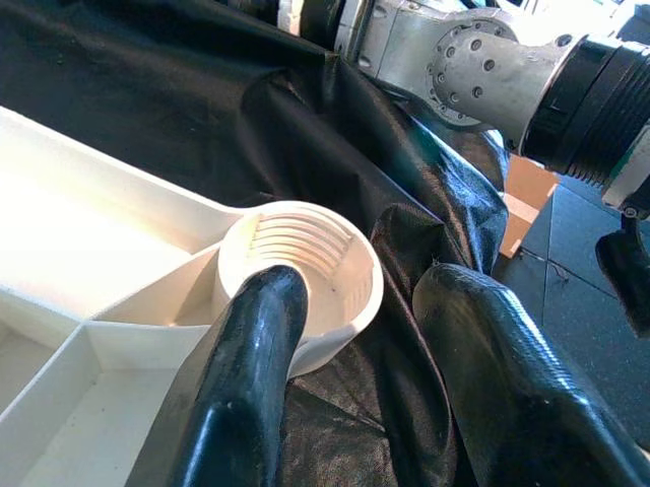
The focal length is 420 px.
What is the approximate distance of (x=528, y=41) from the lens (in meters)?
0.18

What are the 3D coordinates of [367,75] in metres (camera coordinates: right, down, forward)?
(0.020, -0.088, 0.214)

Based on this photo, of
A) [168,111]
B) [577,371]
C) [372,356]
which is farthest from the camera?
[168,111]

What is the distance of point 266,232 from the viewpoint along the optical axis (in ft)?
0.53

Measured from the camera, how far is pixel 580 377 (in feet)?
0.20

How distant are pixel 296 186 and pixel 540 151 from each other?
11.0 centimetres

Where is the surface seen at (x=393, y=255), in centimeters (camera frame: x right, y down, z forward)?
(2.6, 0.4, 16.4)

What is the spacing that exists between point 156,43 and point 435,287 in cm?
18.5

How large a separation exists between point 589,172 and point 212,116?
6.70 inches

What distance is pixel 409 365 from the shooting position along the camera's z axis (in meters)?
0.14

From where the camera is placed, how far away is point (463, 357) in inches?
3.02

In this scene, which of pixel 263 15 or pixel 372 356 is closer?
pixel 372 356

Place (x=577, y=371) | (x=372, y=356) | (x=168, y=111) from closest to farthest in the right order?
(x=577, y=371), (x=372, y=356), (x=168, y=111)

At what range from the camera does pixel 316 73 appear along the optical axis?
20.7 centimetres

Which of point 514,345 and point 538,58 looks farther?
point 538,58

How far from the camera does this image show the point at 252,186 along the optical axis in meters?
0.18

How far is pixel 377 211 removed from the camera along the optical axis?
168 mm

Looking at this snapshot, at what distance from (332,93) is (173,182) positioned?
89 millimetres

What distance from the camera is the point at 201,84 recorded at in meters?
0.19

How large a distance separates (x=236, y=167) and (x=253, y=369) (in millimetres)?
138

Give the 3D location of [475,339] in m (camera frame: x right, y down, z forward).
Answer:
(0.026, 0.017, 0.073)

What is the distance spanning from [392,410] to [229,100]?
0.497 ft

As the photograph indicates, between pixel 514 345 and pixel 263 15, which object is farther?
pixel 263 15
